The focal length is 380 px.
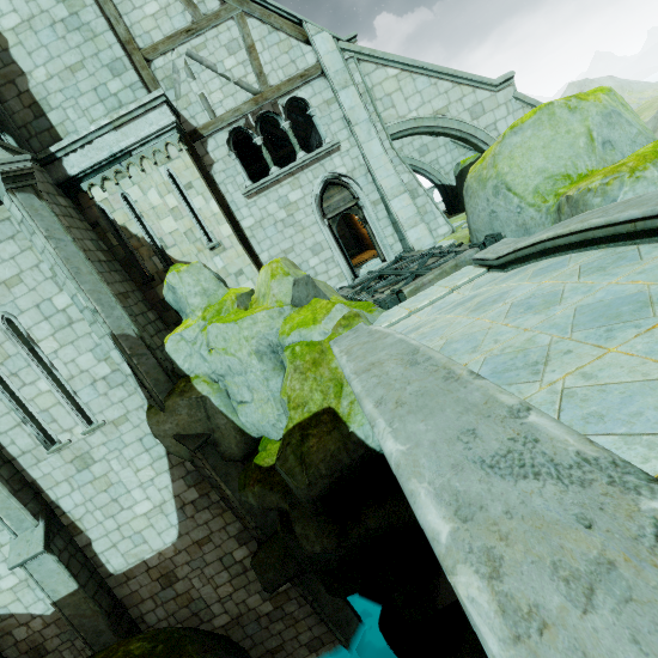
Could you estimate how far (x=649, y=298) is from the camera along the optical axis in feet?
8.98

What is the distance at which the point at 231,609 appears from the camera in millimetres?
9653

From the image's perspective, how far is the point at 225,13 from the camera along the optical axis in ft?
37.4

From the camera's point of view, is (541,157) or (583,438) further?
(541,157)

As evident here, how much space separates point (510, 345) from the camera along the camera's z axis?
10.4ft

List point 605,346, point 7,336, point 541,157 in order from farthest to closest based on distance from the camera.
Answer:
point 7,336 > point 541,157 > point 605,346

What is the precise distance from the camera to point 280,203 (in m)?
12.5

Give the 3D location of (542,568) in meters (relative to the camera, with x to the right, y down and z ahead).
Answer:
(0.62, 0.70, 1.07)

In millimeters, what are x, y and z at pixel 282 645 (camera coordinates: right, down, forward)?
(-1209, 8395, 9828)

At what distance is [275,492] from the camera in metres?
7.01

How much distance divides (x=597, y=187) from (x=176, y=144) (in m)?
10.2

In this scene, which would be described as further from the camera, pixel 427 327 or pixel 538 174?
pixel 538 174

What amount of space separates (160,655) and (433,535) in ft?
31.1

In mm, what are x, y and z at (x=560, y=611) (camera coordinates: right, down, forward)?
(607, 741, 956)

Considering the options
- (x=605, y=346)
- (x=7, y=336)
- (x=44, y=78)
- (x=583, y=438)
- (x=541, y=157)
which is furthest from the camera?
(x=44, y=78)

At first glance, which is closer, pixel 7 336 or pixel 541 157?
pixel 541 157

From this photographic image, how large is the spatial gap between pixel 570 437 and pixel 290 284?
6936 mm

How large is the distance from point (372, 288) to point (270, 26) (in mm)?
8404

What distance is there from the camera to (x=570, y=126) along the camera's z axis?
23.4 ft

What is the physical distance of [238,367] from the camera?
7.87 metres

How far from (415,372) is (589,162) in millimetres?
6730

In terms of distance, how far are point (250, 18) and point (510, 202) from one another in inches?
375

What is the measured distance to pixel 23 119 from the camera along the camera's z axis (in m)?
10.8
